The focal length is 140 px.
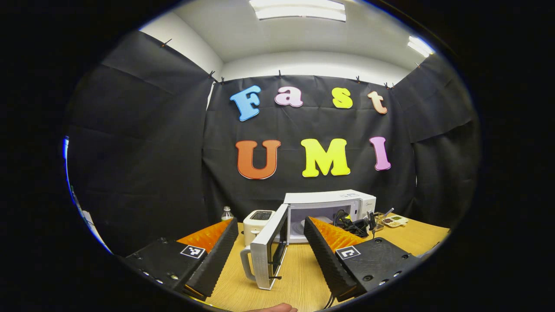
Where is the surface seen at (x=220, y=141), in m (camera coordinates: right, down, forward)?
(-0.412, -0.144, 0.979)

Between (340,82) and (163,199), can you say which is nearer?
(163,199)

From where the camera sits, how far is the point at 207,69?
1441 mm

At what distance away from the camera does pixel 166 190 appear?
2.034 ft

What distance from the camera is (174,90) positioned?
656 mm

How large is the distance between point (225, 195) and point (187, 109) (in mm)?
762

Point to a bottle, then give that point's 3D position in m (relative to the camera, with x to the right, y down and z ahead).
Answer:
(227, 213), at (-0.211, 0.278, 0.535)

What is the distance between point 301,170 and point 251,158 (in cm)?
35.1

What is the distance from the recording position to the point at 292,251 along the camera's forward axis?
1.440 ft

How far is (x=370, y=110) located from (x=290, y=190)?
3.253ft

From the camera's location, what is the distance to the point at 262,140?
0.967 meters

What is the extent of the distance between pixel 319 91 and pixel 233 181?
3.447ft

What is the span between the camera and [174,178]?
690 millimetres

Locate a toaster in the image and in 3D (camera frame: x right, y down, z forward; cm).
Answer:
[256, 222], at (-7.2, 28.4, 47.7)

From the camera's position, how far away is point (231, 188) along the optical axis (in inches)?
35.90

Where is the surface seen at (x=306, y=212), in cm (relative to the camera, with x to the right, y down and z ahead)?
(13.1, 26.4, 54.3)

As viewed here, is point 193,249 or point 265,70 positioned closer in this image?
point 193,249

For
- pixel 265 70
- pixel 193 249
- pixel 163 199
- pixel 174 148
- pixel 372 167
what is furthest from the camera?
pixel 265 70

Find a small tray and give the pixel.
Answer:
(395, 221)

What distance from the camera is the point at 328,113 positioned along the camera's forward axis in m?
0.962
